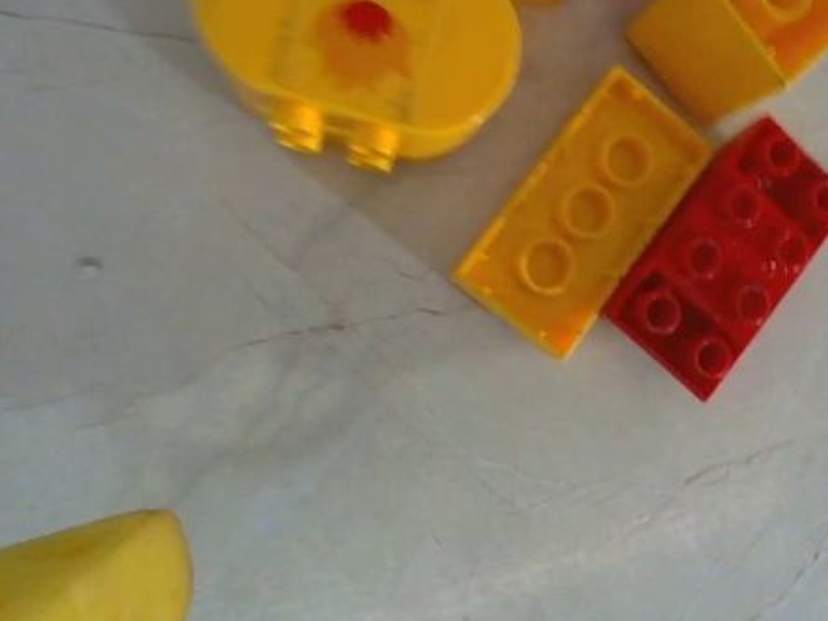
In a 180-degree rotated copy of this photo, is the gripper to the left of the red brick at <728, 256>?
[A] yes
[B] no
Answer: [B] no
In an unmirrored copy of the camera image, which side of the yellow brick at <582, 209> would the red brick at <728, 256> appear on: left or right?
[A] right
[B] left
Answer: [A] right
